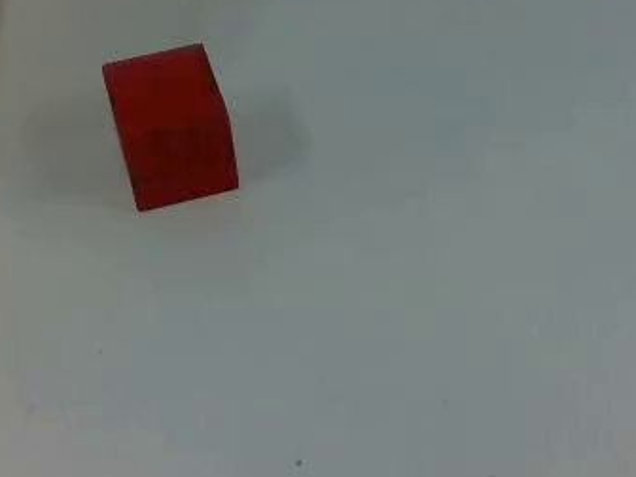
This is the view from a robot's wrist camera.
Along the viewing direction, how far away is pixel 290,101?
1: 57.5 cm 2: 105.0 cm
1

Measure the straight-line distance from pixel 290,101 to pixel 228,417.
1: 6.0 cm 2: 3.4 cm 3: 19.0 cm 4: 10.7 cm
3

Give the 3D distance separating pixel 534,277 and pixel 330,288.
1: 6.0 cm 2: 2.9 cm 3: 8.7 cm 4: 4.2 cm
3

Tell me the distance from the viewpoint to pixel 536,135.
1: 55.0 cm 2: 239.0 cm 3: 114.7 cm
1

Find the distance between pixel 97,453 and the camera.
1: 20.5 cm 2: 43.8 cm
2

